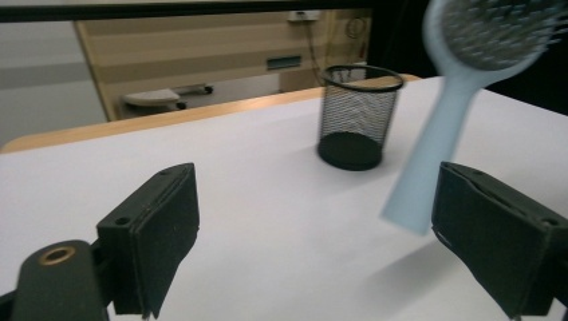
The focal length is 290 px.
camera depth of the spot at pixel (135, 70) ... 129.1 cm
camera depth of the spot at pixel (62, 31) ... 108.2 cm
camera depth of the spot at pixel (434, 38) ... 18.3 cm
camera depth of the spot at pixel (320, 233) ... 25.2 cm
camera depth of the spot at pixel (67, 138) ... 42.6 cm
